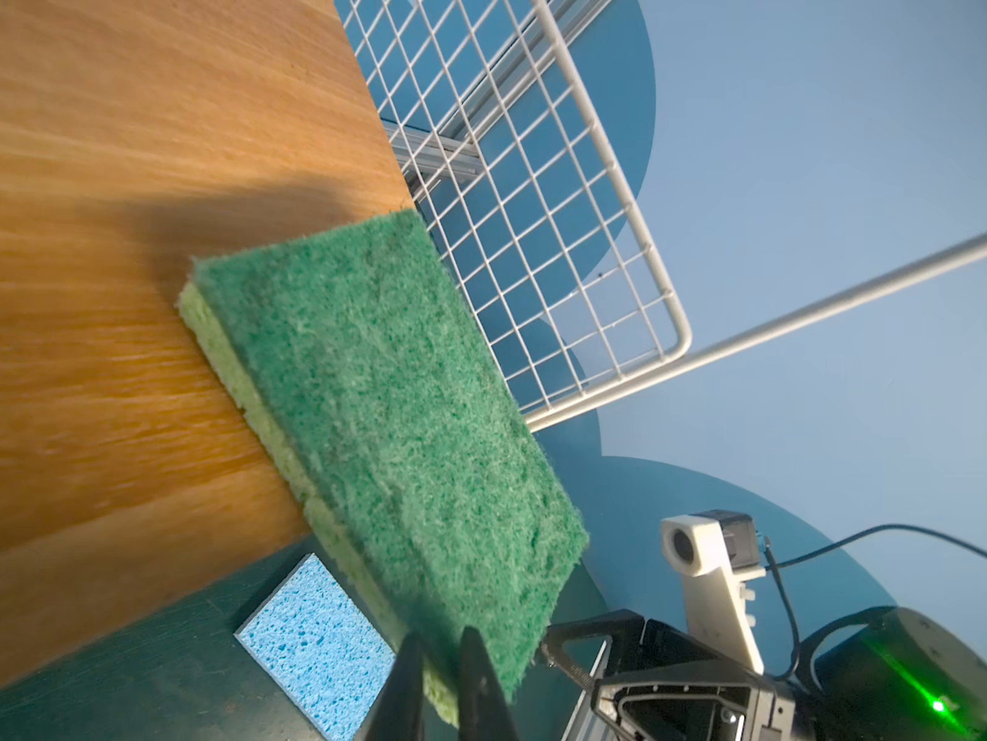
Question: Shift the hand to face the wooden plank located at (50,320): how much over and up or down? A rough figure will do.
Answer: left 8 centimetres / up 6 centimetres

